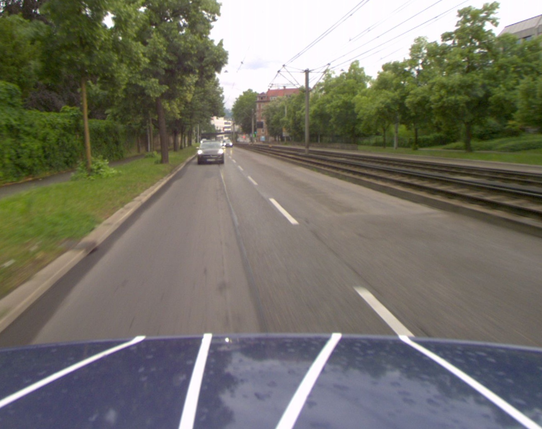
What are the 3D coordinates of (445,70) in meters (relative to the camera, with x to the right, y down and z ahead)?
(14.07, -11.86, 32.37)

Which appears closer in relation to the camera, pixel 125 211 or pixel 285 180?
pixel 125 211

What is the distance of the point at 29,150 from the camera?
1277 cm

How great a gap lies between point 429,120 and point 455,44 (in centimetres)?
980

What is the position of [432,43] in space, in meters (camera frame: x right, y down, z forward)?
(15.65, -16.85, 38.19)

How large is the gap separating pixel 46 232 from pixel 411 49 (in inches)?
1618

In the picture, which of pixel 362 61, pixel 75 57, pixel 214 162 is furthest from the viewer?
pixel 362 61

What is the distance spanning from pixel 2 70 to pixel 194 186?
47.4ft

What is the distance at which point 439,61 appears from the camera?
33.1 meters

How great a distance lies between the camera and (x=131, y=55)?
1298cm

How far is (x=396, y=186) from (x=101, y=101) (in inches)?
558

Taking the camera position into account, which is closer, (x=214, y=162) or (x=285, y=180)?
(x=285, y=180)

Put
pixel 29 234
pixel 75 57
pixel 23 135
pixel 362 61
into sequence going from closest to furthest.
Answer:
1. pixel 29 234
2. pixel 75 57
3. pixel 23 135
4. pixel 362 61

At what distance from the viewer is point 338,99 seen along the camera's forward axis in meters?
61.6

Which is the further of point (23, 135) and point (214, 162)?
point (214, 162)

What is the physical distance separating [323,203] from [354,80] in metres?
48.9

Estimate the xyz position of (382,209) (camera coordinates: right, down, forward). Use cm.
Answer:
(245, -18, 935)

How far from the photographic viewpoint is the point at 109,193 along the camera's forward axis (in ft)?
33.1

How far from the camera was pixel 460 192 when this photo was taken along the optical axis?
38.9ft

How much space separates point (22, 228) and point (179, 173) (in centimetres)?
1234

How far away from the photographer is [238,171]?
1907 centimetres

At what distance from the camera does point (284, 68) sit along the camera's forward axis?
102 feet

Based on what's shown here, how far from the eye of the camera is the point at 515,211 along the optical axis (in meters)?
9.39
